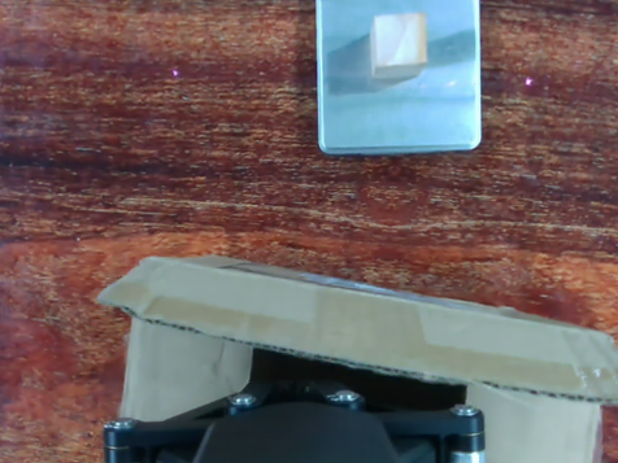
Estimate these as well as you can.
From this vantage point, how far off is pixel 186,217?
[A] 41.1 cm
[B] 81.5 cm
[C] 161.6 cm
[D] 320.4 cm
A
Estimate depth: pixel 126,164.
[A] 23.6 cm
[B] 72.0 cm
[C] 125.7 cm
[D] 41.3 cm
D
Camera distance of pixel 535,214?
[A] 86.4 cm
[B] 40.0 cm
[C] 186.7 cm
B
Measure pixel 405,431 to pixel 535,214, straight line.
[A] 59.6 cm
[B] 29.9 cm
B
Is it pixel 395,240 or pixel 405,431 that's farther from the camera?
[A] pixel 405,431
[B] pixel 395,240
B
